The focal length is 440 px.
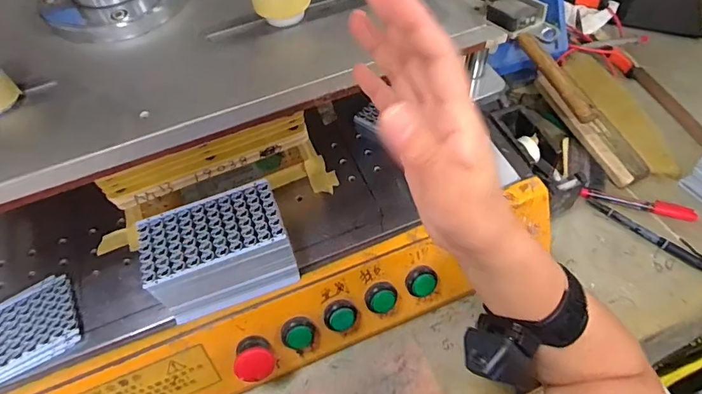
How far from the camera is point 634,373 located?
1.151 feet

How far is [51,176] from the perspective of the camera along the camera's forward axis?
0.30 m

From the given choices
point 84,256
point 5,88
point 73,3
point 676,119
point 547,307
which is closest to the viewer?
point 547,307

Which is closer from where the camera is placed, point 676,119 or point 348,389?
point 348,389

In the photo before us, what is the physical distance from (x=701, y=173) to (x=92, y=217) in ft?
2.22

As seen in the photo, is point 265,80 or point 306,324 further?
point 306,324

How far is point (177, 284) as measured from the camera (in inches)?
13.68

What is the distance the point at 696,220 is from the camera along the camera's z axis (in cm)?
51.4

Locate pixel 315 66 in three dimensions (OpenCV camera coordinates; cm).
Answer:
(-2.7, -10.2, 34.2)

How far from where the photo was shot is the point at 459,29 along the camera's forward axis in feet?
1.17

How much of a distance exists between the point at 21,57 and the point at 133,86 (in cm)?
11.7

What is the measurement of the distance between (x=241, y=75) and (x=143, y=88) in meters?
0.08

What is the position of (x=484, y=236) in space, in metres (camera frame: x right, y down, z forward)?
(0.076, 0.022, 0.250)

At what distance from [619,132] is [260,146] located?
45.1 cm

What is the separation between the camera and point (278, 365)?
1.409ft

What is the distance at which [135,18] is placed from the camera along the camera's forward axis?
38.9 cm

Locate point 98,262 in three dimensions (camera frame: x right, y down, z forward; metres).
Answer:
(-0.252, 0.065, 0.437)

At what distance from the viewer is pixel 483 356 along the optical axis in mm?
303

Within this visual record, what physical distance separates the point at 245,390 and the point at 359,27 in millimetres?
356

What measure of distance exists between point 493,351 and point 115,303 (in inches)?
13.23

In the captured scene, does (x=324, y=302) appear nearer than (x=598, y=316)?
No

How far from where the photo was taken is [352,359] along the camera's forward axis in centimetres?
45.2

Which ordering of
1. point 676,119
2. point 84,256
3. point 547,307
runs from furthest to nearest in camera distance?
point 676,119 → point 84,256 → point 547,307
